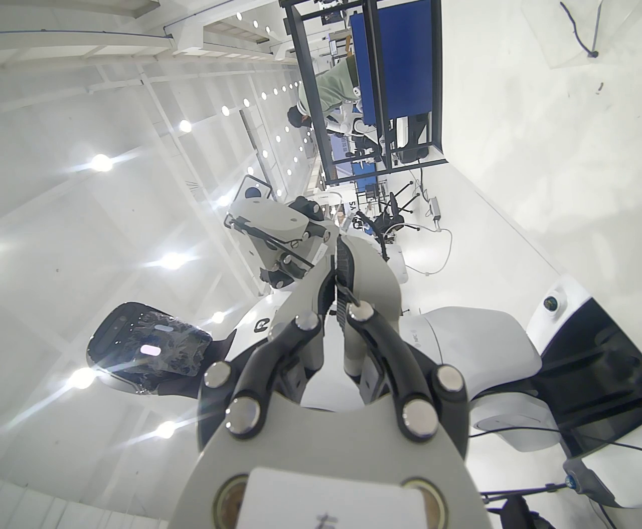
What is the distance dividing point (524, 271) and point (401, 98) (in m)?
1.25

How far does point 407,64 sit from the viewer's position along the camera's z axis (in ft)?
4.42

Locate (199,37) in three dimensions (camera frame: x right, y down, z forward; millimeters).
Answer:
(-2282, -3828, 3935)

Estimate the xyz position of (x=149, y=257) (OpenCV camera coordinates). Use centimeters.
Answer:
(-274.4, 5.5, 355.5)

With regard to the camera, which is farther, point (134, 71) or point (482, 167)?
point (134, 71)

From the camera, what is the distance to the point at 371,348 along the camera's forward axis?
0.08 meters

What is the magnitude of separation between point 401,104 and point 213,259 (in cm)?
425.5

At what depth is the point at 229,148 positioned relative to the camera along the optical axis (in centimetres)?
531.4

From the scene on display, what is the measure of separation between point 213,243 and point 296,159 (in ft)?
12.67

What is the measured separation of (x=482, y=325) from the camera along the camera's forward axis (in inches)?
18.51

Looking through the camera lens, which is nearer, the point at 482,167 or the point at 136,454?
the point at 482,167

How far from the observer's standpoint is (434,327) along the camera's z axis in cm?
48.1

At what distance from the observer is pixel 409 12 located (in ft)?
3.94

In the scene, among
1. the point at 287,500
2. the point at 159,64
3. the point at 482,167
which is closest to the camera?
the point at 287,500

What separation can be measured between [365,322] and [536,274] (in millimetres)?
1560

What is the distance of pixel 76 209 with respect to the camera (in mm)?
2747

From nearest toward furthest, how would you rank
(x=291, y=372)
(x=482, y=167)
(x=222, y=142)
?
(x=291, y=372) → (x=482, y=167) → (x=222, y=142)

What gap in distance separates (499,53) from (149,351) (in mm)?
811

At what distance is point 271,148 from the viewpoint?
648.4cm

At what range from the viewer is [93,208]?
115.05 inches

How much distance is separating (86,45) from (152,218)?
229.5cm

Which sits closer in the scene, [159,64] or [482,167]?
[482,167]

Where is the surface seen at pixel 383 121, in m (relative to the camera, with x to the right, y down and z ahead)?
(0.283, -0.660, 1.193)
